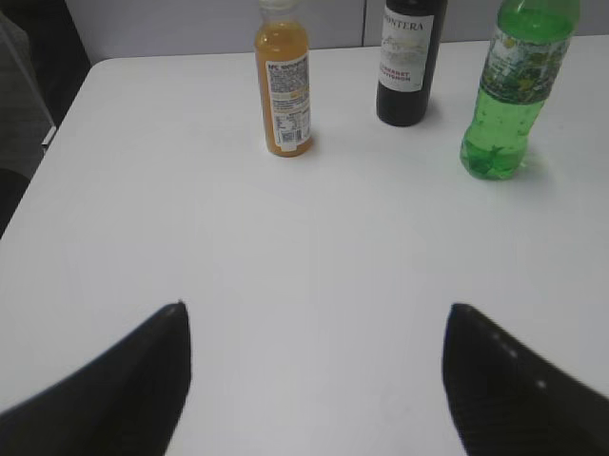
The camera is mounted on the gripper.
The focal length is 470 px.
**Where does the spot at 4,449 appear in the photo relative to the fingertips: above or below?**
The spot at 4,449 appears below the fingertips in the photo.

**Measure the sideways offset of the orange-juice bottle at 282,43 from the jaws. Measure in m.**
Close to 0.028 m to the left.

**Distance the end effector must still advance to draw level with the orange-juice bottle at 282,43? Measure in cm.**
Roughly 36.7 cm.

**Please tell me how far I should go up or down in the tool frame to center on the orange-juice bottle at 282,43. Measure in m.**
It's 0.070 m up in the gripper's frame.

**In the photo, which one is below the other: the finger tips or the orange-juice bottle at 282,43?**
In the photo, the finger tips are below the orange-juice bottle at 282,43.

